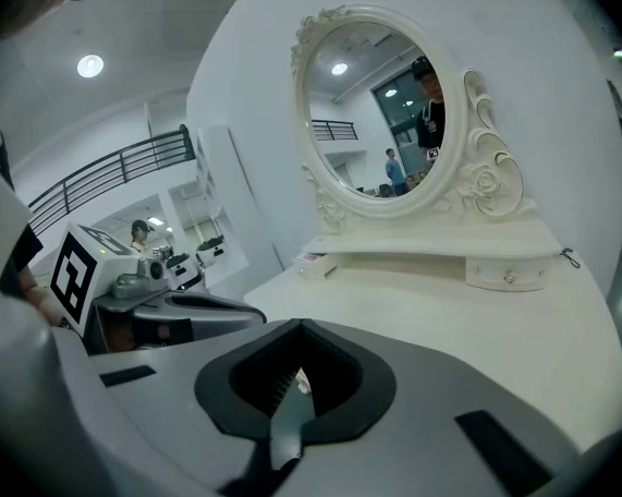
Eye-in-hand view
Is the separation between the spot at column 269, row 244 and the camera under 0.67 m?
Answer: no
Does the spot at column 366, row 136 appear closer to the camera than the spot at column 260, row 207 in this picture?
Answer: yes
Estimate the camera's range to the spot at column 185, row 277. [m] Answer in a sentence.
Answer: Looking through the camera, the spot at column 185, row 277 is about 2.22 m away.
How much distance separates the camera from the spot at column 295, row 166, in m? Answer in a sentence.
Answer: The spot at column 295, row 166 has a depth from the camera of 0.73 m.
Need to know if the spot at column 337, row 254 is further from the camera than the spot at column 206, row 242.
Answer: no
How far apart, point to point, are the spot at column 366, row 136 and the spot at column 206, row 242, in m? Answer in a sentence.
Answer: The estimated distance from the spot at column 206, row 242 to the spot at column 366, row 136 is 2.82 m.
